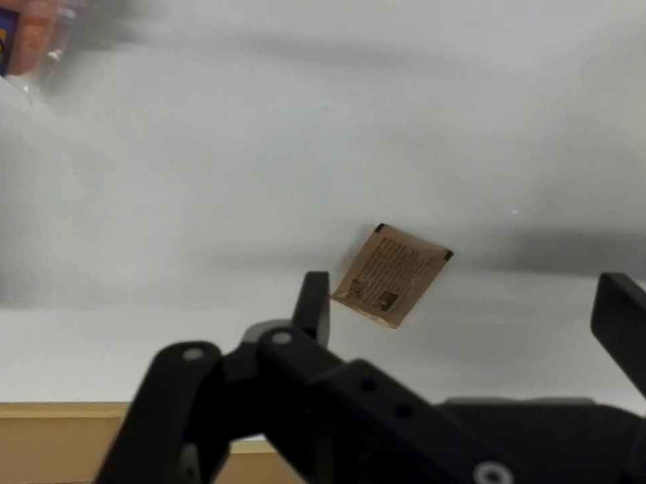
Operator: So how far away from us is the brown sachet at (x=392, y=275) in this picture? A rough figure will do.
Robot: 28 cm or so.
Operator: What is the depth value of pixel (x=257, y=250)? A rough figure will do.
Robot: It's 26 cm away.
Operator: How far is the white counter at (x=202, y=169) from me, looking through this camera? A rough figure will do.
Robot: 24 cm, roughly.
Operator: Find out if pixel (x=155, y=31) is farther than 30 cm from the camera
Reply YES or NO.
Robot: NO.
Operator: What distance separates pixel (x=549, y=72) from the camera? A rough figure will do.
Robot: 22 cm from the camera.
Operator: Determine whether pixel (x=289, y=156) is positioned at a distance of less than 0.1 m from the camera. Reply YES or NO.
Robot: NO.
